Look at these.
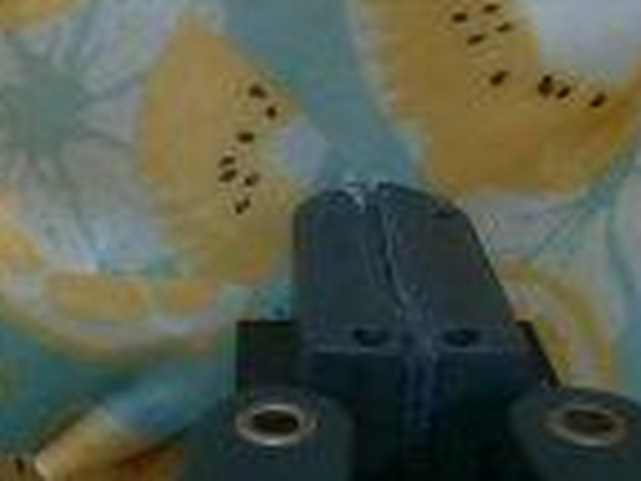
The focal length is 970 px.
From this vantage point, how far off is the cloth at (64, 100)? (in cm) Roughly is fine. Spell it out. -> Fifteen centimetres.
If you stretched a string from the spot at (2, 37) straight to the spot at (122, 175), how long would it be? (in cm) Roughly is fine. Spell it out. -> Three centimetres.
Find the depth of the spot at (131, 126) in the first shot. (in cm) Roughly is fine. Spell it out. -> Fifteen centimetres.
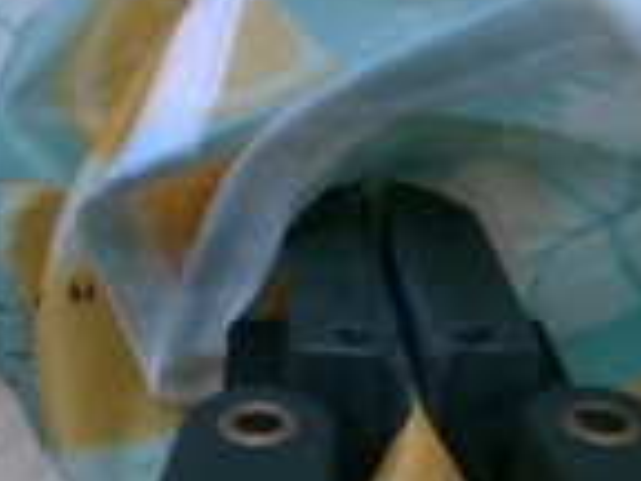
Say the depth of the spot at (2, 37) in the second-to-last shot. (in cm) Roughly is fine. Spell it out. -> Fourteen centimetres.
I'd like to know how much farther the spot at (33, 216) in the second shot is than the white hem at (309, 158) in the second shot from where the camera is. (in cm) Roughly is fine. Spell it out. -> Three centimetres.
